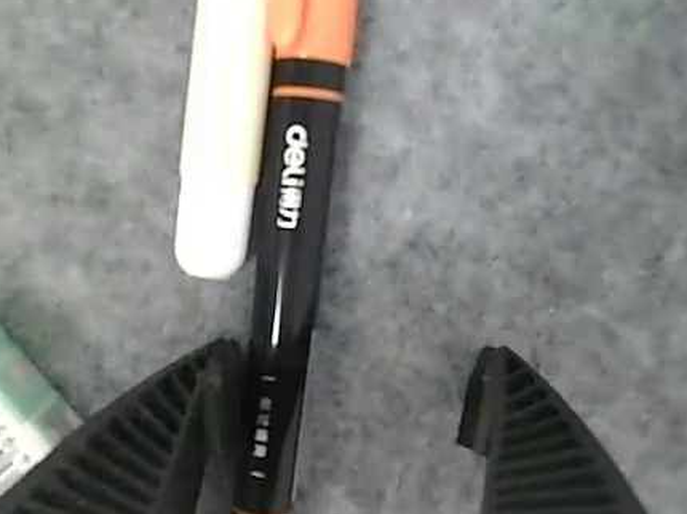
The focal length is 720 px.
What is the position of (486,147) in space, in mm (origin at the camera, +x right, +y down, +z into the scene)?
(24, -18, 123)

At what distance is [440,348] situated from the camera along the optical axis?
125 mm

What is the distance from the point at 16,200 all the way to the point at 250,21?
4.7cm

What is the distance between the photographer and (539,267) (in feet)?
0.41

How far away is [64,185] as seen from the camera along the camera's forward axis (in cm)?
11.4

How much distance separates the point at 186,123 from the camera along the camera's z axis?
0.11 m

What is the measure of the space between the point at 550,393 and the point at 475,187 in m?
0.04

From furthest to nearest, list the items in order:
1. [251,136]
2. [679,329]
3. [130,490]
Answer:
[679,329]
[251,136]
[130,490]

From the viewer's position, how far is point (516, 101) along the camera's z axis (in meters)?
0.12

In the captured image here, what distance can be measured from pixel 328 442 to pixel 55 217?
0.06 meters

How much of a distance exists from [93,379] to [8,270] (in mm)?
22

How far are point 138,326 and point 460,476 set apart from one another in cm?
6.1

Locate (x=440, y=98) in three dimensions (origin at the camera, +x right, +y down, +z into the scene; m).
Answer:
(0.016, -0.026, 0.121)

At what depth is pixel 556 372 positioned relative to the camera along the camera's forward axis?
0.13 m

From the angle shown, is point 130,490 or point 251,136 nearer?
point 130,490

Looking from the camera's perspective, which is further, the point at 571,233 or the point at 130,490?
the point at 571,233

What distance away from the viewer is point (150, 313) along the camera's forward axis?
0.12 m

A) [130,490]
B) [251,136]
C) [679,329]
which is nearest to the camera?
[130,490]

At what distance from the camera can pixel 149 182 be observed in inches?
4.55

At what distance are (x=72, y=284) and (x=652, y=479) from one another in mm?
106

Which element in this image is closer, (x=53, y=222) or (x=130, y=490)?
(x=130, y=490)

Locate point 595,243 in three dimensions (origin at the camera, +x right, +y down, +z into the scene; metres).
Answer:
(0.043, -0.002, 0.127)

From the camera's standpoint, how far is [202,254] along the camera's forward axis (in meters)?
0.11
